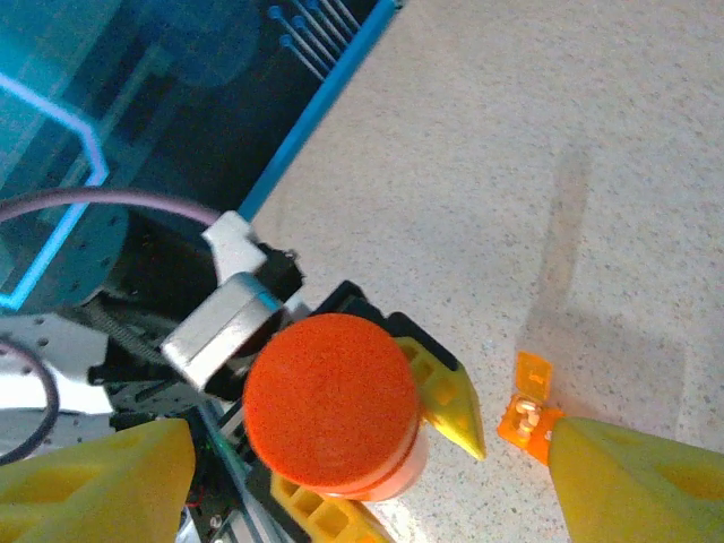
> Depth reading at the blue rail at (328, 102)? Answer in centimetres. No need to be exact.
75 centimetres
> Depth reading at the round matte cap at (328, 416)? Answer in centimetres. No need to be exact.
12 centimetres
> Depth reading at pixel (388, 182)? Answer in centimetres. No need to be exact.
58 centimetres
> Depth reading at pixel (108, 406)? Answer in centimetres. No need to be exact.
29 centimetres
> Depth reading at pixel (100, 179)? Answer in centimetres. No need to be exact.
64 centimetres
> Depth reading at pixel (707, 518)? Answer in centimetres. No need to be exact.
6 centimetres
